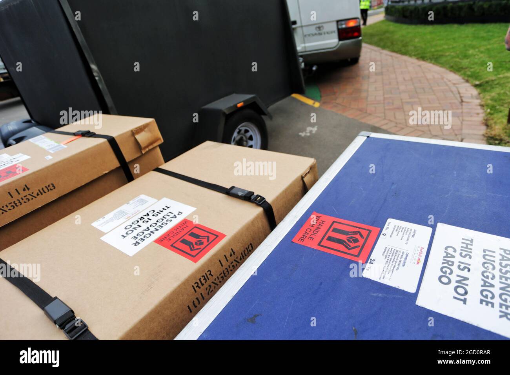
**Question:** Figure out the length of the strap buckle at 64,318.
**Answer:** Around 0.085 meters.

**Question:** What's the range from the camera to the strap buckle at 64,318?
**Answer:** Around 0.694 meters.

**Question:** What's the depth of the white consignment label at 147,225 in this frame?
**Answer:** Around 0.946 meters.

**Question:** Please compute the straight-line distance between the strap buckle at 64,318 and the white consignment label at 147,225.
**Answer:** Around 0.305 meters.

